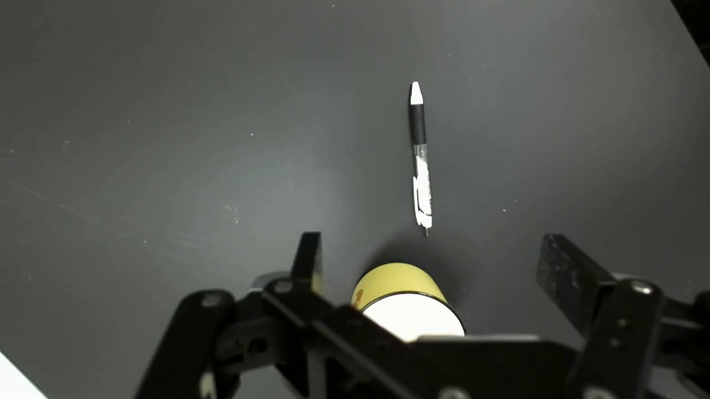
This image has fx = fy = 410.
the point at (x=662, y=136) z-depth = 372 millimeters
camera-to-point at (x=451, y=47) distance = 359 millimeters
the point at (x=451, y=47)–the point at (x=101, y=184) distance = 345 millimeters
